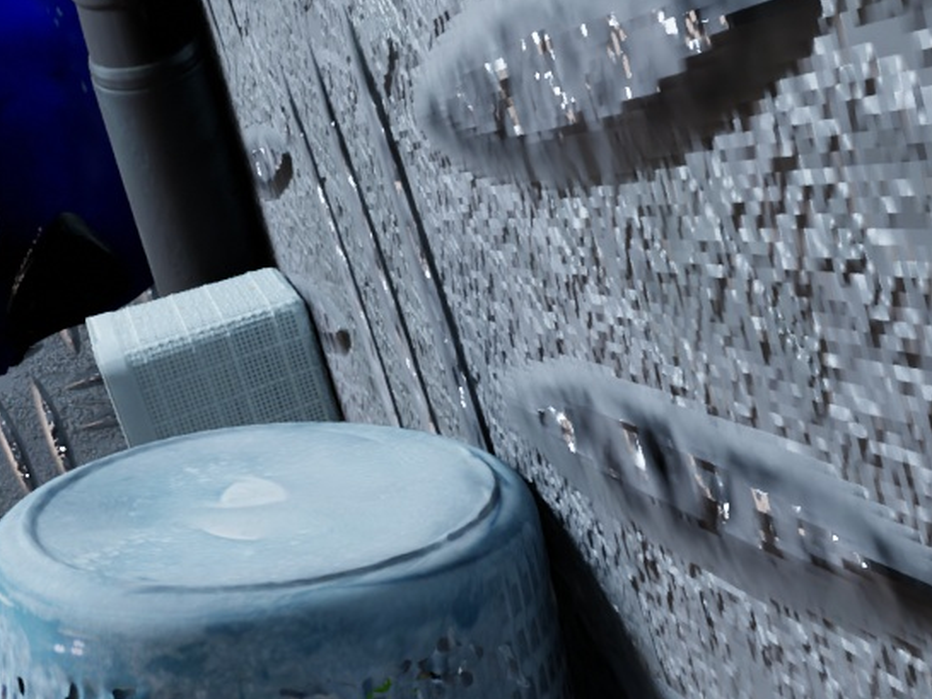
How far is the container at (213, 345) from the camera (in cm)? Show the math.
Edge pixels: (110, 399), (317, 338)
Physical size ≈ 11.6 cm
Apparent size = sqrt((317 - 110)^2 + (399 - 338)^2) = 216 px
Focal length ≈ 1570 px
Depth = focal length * physical size / apparent size = 1570 * 11.6 / 216 = 84.3 cm
